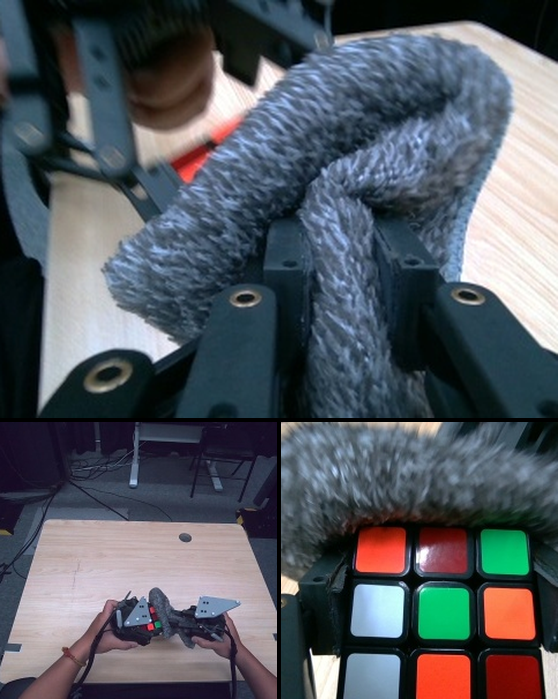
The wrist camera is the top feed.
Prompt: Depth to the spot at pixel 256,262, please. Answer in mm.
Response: Looks like 83 mm.

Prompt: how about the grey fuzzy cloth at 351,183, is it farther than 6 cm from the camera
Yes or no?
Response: Yes.

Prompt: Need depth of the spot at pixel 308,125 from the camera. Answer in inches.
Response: 3.2 in from the camera.

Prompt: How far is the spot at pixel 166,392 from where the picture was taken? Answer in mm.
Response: Its depth is about 64 mm.

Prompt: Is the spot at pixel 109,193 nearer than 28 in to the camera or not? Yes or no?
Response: Yes.

